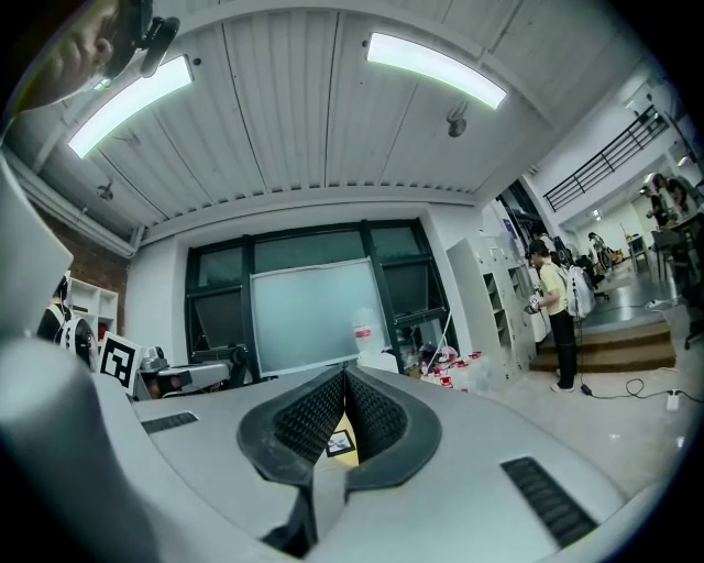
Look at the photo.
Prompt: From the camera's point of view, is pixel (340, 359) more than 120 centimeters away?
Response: yes

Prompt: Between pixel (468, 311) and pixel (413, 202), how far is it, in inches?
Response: 65 inches

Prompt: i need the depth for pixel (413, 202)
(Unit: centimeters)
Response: 220 centimeters

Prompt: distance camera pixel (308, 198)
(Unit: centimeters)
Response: 188 centimeters

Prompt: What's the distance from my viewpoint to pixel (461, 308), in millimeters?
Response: 1885 millimeters

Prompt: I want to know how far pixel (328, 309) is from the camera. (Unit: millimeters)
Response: 1986 millimeters

